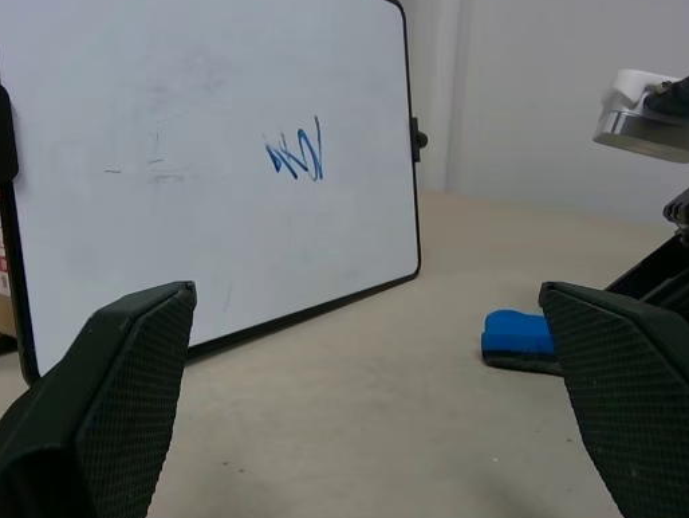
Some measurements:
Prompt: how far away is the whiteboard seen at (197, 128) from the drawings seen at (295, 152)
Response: roughly 6.6 cm

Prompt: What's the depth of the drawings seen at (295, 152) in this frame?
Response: roughly 29.1 cm

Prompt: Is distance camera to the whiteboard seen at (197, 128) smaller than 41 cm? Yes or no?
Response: yes

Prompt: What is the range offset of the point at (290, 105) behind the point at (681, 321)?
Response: roughly 21.0 cm

